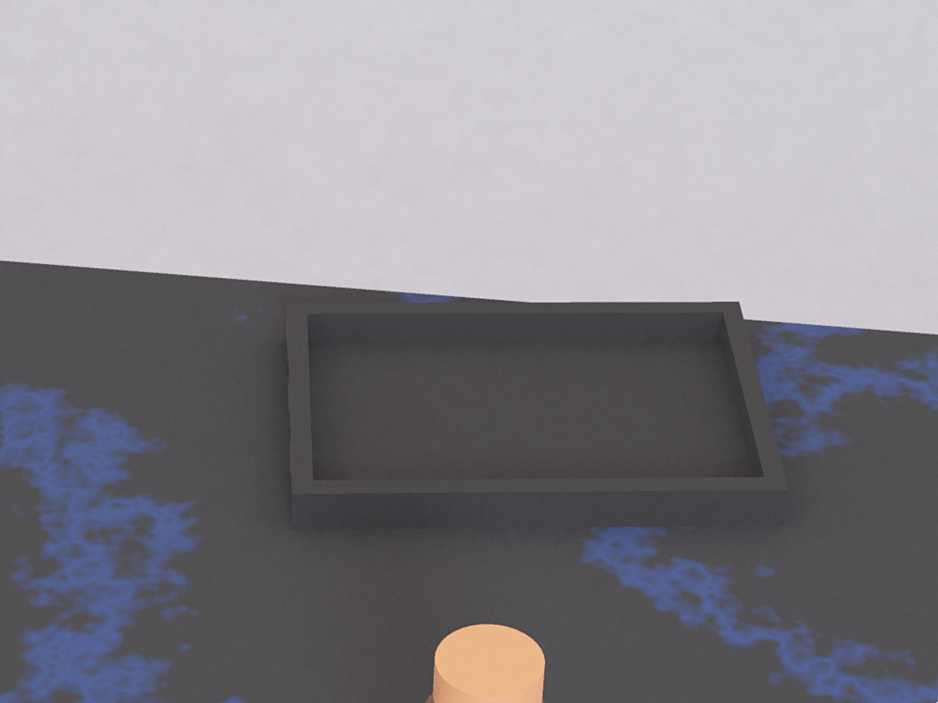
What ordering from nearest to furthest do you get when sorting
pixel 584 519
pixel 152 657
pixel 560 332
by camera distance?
pixel 152 657 → pixel 584 519 → pixel 560 332

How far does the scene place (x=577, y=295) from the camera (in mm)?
2785

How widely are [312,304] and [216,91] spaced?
2.06m

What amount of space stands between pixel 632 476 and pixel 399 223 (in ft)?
6.23

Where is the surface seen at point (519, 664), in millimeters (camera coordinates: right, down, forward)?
(14, 85, 759)

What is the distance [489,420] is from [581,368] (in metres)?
0.05

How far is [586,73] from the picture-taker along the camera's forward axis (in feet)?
10.37

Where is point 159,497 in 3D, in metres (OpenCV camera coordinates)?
(-0.109, 0.051, 0.979)

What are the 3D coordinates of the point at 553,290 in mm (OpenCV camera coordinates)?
(85, -61, 2792)

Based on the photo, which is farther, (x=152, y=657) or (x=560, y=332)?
(x=560, y=332)

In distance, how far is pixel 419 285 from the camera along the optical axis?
109.78 inches

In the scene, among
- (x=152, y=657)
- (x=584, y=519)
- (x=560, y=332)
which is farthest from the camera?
(x=560, y=332)

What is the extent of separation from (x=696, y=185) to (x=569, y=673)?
6.847 ft

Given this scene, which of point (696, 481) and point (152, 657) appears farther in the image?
point (696, 481)

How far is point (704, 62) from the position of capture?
3.19 metres

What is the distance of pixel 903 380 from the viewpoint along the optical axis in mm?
1057

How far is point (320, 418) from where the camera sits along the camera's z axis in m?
1.02

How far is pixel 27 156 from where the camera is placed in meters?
2.96

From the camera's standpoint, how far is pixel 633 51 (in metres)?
3.21

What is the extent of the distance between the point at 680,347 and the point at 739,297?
68.67 inches

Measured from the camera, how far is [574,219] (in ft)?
9.53

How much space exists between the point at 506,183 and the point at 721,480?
2.00 meters

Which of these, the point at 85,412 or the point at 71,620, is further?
the point at 85,412
